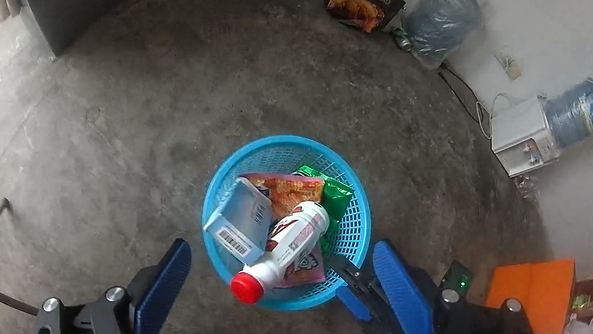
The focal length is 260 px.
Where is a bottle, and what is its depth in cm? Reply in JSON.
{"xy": [289, 245], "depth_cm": 33.6}
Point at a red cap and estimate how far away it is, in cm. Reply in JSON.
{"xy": [246, 287], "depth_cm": 27.6}
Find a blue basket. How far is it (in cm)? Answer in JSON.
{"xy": [213, 183], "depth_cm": 32.4}
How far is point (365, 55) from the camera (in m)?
0.805
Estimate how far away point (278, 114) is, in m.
0.628
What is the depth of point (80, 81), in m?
0.488
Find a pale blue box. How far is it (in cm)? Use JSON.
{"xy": [240, 223], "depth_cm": 31.5}
